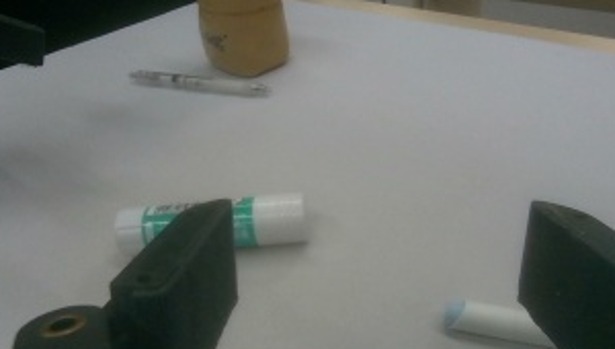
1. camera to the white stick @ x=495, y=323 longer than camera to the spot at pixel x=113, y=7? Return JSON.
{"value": false}
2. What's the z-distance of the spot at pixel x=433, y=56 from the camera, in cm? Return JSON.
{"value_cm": 42.4}
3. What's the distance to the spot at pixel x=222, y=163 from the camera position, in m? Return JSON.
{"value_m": 0.309}
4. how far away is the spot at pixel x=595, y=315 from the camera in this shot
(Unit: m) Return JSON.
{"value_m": 0.072}
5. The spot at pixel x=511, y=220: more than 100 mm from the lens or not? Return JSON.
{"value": true}
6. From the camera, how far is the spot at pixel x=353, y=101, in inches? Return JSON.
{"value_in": 14.3}
